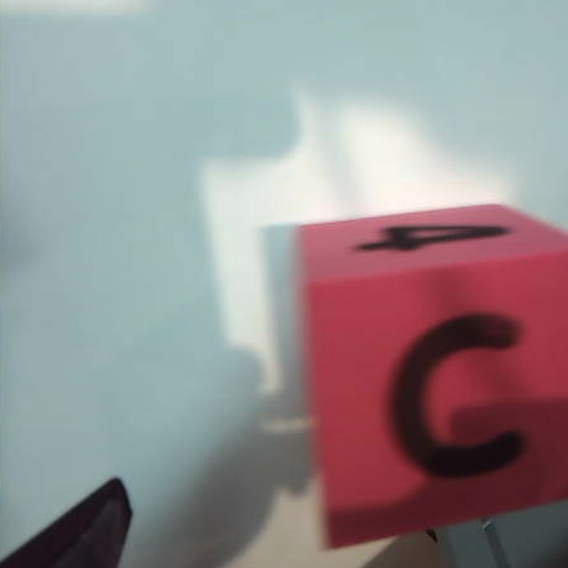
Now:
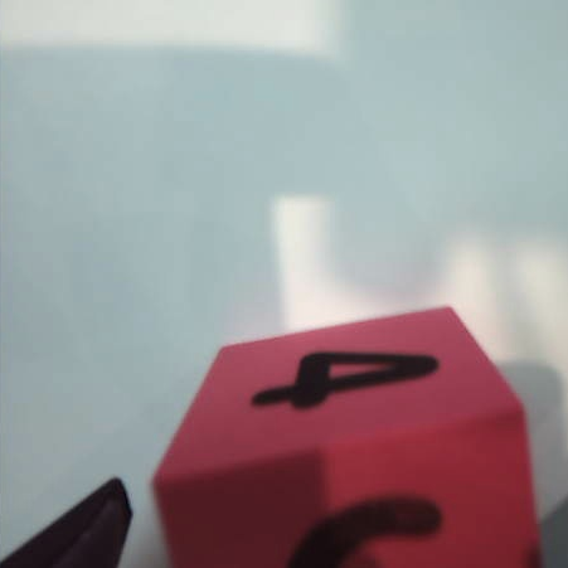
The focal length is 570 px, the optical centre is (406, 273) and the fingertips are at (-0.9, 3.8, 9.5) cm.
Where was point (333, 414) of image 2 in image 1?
[434, 252]
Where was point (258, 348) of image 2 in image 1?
[337, 225]
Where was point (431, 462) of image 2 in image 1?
[520, 285]
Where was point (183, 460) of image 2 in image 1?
[320, 275]
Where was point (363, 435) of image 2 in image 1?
[468, 261]
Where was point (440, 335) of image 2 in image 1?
[497, 219]
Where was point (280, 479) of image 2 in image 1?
[402, 289]
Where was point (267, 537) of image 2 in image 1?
[386, 336]
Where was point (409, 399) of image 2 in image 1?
[495, 245]
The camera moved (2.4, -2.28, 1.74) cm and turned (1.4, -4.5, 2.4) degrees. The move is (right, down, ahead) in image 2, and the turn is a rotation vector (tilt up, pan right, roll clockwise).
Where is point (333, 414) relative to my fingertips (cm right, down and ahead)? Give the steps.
Match in image 1: (434, 252)
Lens distortion: small
Without the rotation = (434, 252) rotated by (-1.4, 4.5, -2.4) degrees = (478, 264)
Disparity in y = 264 - 414 = -150 px
Pixels from centre = 264 - 273 = -9 px
Depth = (focal length * move down - pixels from centre * move ahead) / disparity = (570 * (-2.28) - (-9) * 1.74) / (-150) = (-1299.6 - (-15.66)) / (-150) = -1283.94 / (-150) = 8.6 cm
Right of the camera = (x - centre x) * depth / focal length = (333 - 406) * 8.6 / 570 = -1.1 cm
Down from the camera = (y - centre y) * depth / focal length = (414 - 273) * 8.6 / 570 = 2.1 cm
From the fingertips = (right, down, depth) - fingertips = (-1.1, 2.1, 8.6) - (-0.9, 3.8, 9.5) = (-0.2, -1.7, -0.9) cm
Between the fingers? no
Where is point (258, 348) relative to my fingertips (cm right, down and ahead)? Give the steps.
Match in image 1: (337, 225)
Lens distortion: small
Without the rotation = (337, 225) rotated by (-1.4, 4.5, -2.4) degrees = (381, 241)
Disparity in x = 381 - 258 = 123 px
Pixels from centre = 381 - 406 = -25 px
Depth = (focal length * move right - pixels from centre * move ahead) / disparity = (570 * 2.4 - (-25) * 1.74) / 123 = (1368 - (-43.5)) / 123 = 1411.5 / 123 = 11.5 cm
Right of the camera = (x - centre x) * depth / focal length = (258 - 406) * 11.5 / 570 = -3.0 cm
Down from the camera = (y - centre y) * depth / focal length = (348 - 273) * 11.5 / 570 = 1.5 cm
From the fingertips = (right, down, depth) - fingertips = (-3.0, 1.5, 11.5) - (-0.9, 3.8, 9.5) = (-2.1, -2.3, 2.0) cm
Between the fingers? no
